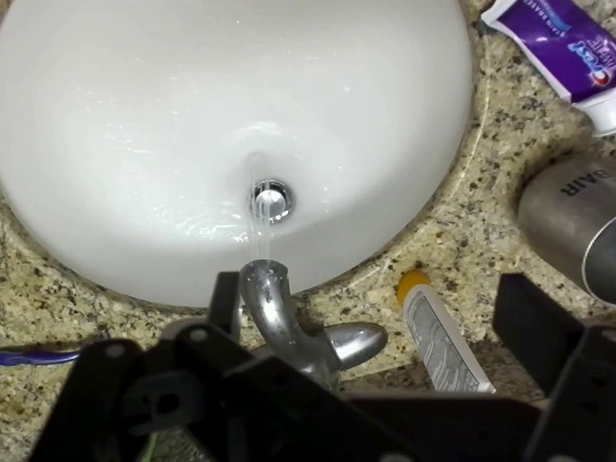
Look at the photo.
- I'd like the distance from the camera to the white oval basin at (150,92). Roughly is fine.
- roughly 38 cm
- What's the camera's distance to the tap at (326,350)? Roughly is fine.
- roughly 43 cm
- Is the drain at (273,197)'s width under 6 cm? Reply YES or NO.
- YES
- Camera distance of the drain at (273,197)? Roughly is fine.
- roughly 41 cm
